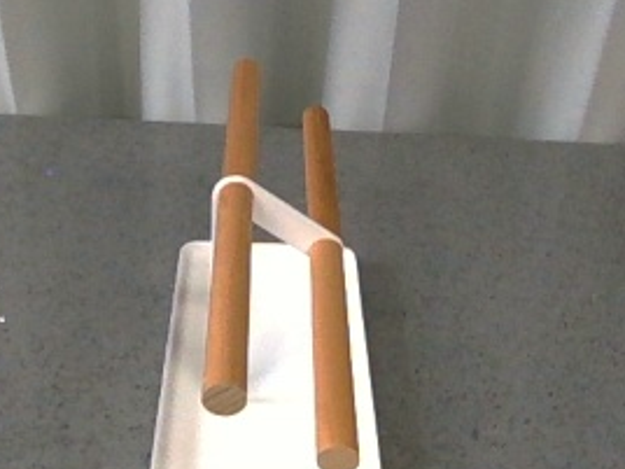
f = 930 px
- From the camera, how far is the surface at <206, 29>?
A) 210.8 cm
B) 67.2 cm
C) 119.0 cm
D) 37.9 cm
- B
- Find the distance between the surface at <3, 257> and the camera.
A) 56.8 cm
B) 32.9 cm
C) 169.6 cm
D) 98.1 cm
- A
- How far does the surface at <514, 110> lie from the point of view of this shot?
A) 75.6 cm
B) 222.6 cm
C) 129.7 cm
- A
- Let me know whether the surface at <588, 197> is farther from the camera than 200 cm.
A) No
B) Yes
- A
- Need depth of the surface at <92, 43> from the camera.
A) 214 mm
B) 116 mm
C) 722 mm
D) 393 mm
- C
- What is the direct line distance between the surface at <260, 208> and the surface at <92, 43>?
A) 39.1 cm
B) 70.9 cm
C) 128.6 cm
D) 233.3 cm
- A
